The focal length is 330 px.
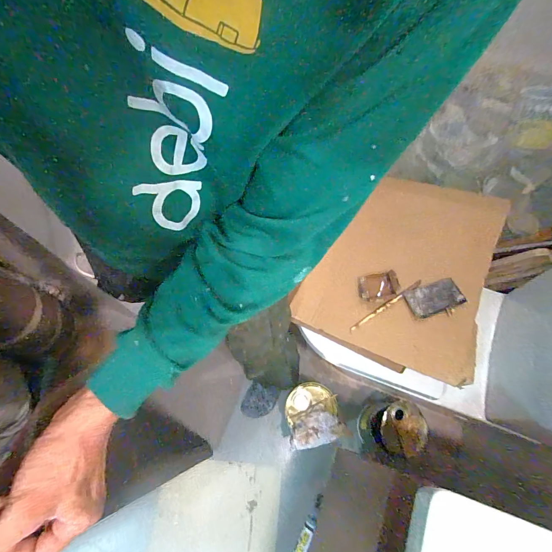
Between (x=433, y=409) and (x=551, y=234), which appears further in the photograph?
(x=433, y=409)

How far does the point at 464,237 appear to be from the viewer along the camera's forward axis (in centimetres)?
74.3

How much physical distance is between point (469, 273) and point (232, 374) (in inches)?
32.90

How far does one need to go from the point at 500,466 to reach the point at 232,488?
0.799 metres

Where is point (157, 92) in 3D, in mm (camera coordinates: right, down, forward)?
(-84, -129, 245)

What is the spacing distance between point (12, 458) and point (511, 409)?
1030 millimetres

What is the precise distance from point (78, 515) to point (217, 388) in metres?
0.958

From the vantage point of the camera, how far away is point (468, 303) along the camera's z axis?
27.71 inches

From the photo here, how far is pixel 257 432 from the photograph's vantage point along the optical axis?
3.705ft

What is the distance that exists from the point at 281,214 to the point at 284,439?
1006 mm

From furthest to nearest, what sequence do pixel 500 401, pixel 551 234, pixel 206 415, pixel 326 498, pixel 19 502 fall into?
pixel 206 415 > pixel 326 498 > pixel 500 401 > pixel 551 234 > pixel 19 502

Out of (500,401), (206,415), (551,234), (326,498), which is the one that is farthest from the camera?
(206,415)

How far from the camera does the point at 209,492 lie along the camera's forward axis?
1091 mm

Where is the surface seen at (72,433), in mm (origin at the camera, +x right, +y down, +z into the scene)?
(-160, 125, 261)

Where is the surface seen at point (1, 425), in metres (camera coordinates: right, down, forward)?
(-0.246, 0.135, 0.299)

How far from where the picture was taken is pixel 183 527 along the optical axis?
3.467ft

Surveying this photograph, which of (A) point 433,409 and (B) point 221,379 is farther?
(B) point 221,379

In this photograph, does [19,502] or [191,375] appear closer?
[19,502]

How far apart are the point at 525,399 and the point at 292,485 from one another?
722 mm

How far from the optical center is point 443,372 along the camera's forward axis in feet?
2.298

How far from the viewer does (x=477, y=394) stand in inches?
31.75

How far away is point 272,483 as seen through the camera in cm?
106.4

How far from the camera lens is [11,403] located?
309 millimetres
